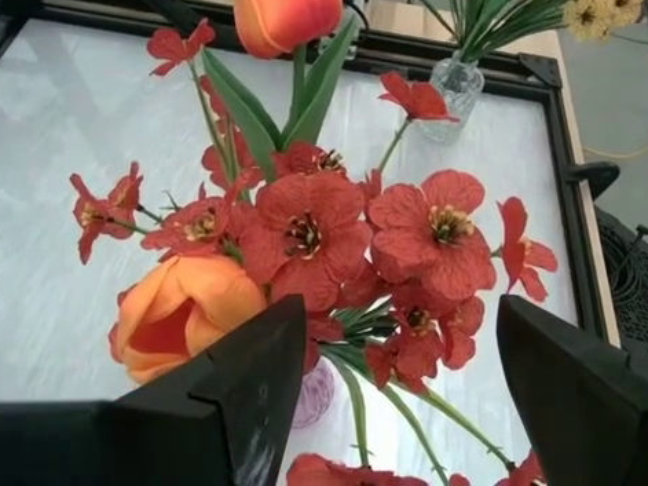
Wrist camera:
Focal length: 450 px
> Where does the pink vase sit laterally compared with the fingertips (centimetres)?
5.0cm left.
> What is the lateral distance, with direction, from the gripper tips to the green leaf near [321, 80] (centimetres)?
2.6cm left.
> you're the gripper. is the orange tulip near [196, 298] less than 3cm from your fingertips? (Y/N)
N.
> What is the forward (approach-axis) distance from the jaw tips to the green leaf near [321, 80] (centimetres)?
8.2cm.
> Teleop check — nudging the hand 50cm forward, would it still be short of the pink vase? (Y/N)
N.
